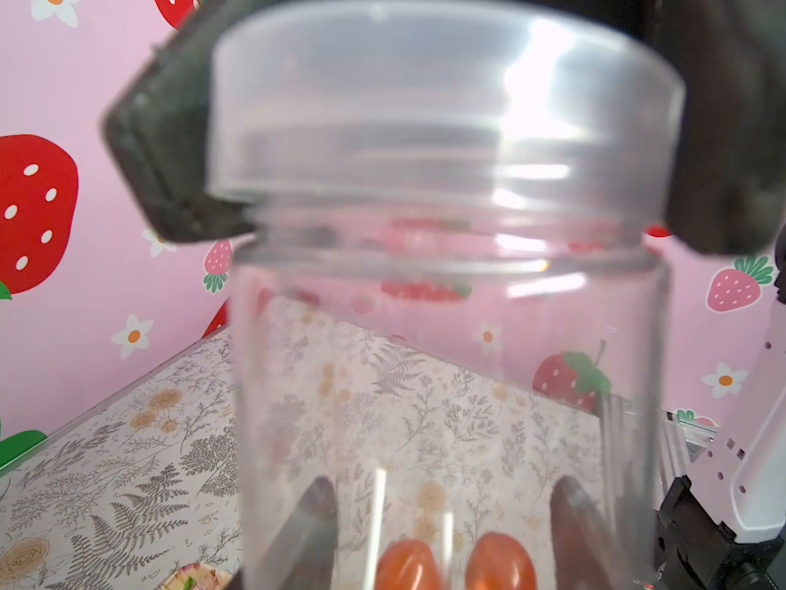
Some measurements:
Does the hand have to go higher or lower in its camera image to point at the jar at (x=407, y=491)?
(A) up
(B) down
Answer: (A)
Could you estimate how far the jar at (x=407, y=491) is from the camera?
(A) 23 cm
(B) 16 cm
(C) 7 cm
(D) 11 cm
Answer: (C)
